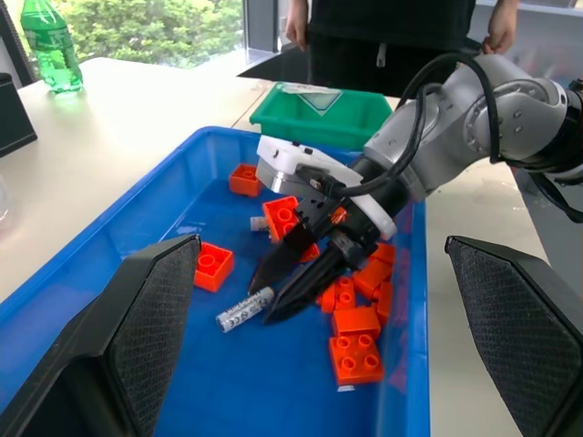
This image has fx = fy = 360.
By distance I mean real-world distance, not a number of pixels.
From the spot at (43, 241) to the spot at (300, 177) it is 25.5 centimetres.
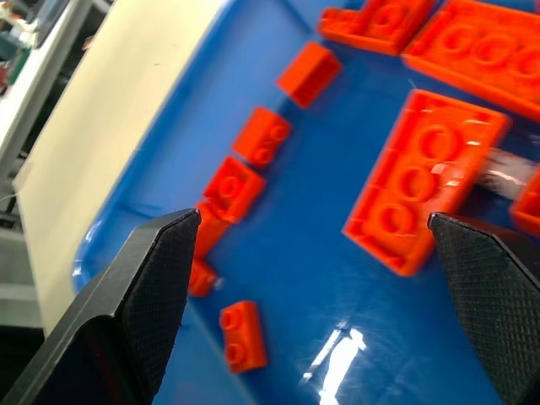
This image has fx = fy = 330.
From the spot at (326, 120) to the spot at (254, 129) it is 4.1 centimetres.
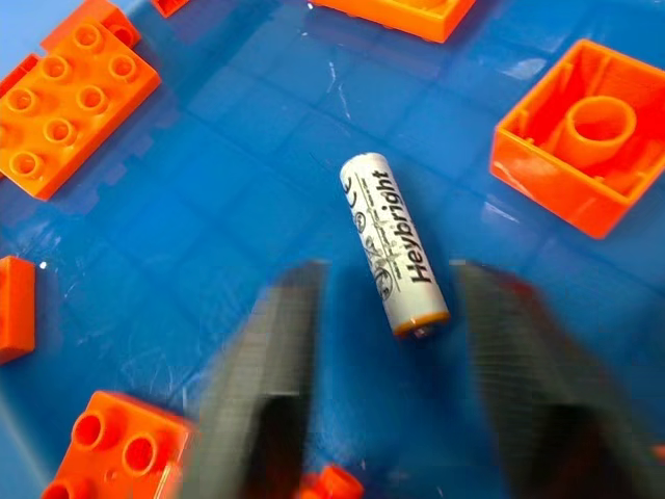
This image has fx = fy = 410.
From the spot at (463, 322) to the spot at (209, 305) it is 7.3 centimetres.
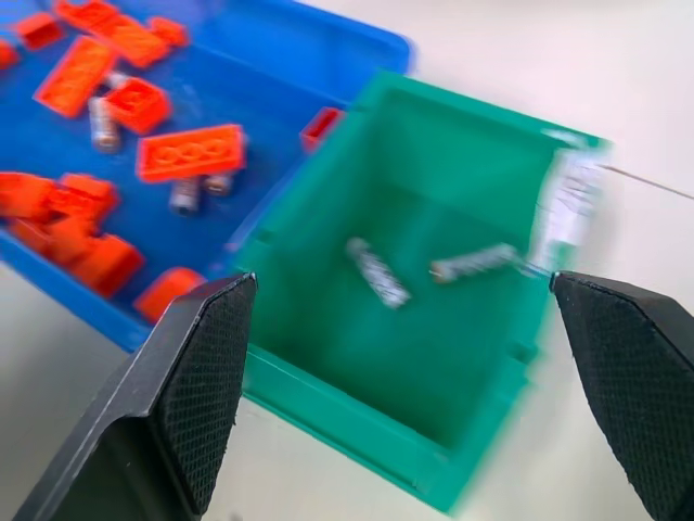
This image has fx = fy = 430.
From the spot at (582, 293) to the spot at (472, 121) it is 14.7 centimetres.
